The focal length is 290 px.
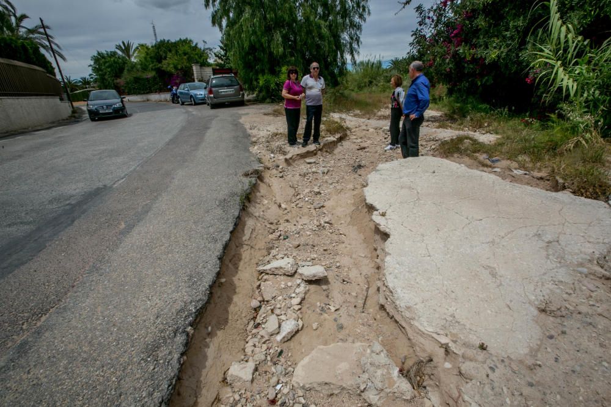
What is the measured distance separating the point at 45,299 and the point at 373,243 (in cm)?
287

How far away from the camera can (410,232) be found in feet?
9.04

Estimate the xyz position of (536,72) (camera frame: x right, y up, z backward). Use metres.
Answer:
(4.51, 2.57, -5.62)

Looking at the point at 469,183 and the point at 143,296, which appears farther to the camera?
the point at 469,183

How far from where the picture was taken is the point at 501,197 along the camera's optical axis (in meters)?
3.24

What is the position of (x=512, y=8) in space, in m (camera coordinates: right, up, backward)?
(4.59, 4.32, -6.37)

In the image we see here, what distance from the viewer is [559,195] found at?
320cm

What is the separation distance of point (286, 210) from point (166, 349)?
255 cm

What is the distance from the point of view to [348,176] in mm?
5035

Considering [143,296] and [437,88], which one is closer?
[143,296]

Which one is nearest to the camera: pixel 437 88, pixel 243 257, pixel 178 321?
pixel 178 321

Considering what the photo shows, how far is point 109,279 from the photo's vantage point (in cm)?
232

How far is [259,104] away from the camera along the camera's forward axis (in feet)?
45.6

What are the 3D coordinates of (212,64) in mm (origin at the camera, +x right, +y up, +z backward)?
(-9750, 14577, -30047)

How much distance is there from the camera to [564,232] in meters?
2.59

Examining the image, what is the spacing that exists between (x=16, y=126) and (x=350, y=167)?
12.9 metres

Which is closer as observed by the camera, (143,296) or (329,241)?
(143,296)

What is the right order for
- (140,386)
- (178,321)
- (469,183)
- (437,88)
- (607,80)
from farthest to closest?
(437,88) > (607,80) > (469,183) > (178,321) > (140,386)

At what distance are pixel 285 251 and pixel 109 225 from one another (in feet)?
6.47

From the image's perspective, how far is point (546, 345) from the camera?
175cm

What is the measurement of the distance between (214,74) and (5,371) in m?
23.7

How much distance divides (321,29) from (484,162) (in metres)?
10.3

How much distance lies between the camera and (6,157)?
627cm
